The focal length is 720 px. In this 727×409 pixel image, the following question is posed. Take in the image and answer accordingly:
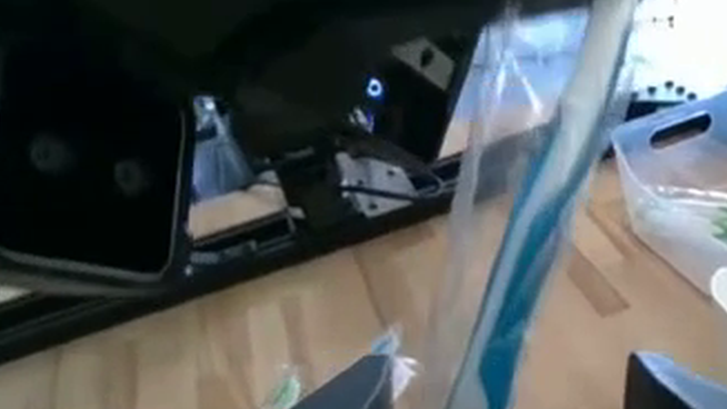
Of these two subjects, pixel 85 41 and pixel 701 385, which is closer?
pixel 701 385

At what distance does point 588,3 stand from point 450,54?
0.102 metres

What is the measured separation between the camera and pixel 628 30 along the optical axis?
0.308 feet

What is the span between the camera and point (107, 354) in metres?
0.606

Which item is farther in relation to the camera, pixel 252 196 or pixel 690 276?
pixel 252 196

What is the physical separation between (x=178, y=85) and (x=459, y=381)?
8.0 centimetres

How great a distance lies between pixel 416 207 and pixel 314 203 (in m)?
0.090

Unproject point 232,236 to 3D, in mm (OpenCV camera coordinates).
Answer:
(-117, 31, 683)

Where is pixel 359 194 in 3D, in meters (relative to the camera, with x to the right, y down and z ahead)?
(-0.002, -0.008, 0.659)

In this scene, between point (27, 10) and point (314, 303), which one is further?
point (314, 303)

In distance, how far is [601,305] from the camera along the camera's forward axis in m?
0.488

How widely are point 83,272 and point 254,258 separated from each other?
50.2 centimetres

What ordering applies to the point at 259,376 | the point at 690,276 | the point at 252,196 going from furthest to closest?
the point at 252,196 > the point at 259,376 > the point at 690,276

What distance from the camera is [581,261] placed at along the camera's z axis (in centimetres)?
54.1

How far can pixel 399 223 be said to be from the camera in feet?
2.139

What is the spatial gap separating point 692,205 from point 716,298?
0.185 meters

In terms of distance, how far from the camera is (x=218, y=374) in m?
0.541

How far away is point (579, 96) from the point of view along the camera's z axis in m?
0.094

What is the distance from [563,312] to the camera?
0.495 m

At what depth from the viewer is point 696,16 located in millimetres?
3241

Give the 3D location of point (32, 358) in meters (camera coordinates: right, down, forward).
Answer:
(-0.272, 0.130, 0.630)

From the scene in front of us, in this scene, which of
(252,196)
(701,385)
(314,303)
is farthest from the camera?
(252,196)

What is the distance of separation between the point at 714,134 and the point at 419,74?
0.469 metres
